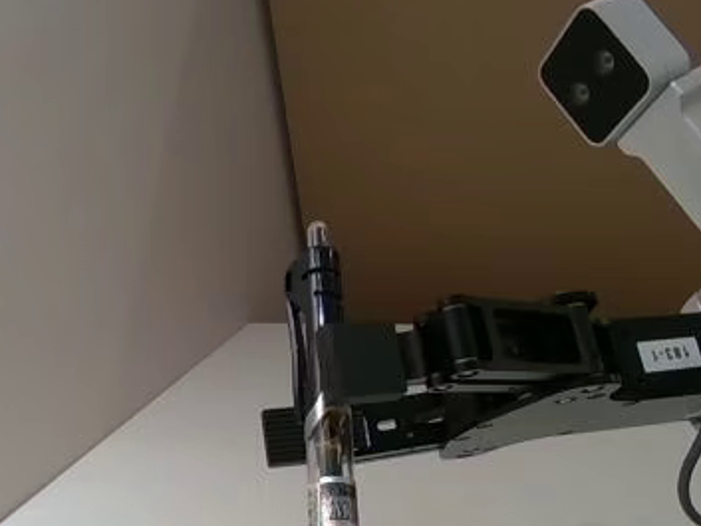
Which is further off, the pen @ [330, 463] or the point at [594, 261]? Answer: The point at [594, 261].
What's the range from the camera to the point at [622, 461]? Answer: 585mm.
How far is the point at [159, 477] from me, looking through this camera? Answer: 620mm.
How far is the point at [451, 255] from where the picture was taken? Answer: 921mm.
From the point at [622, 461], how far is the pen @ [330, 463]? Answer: 465mm.
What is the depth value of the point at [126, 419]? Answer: 724mm.
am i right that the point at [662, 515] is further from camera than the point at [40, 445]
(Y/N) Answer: N.
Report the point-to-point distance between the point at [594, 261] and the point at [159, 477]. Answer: 510mm.
